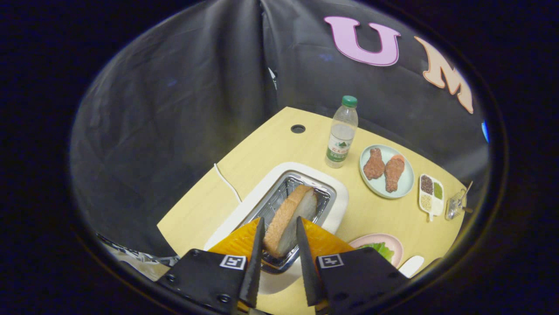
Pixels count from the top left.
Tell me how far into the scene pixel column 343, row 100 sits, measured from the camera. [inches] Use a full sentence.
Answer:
The camera is separated from pixel column 343, row 100 by 10.1 inches.
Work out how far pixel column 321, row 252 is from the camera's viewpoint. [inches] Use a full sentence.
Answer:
The distance from the camera to pixel column 321, row 252 is 2.9 inches.
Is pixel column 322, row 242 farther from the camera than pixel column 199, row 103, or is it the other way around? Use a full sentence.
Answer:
Between pixel column 322, row 242 and pixel column 199, row 103, the more distant from the lens is pixel column 199, row 103.
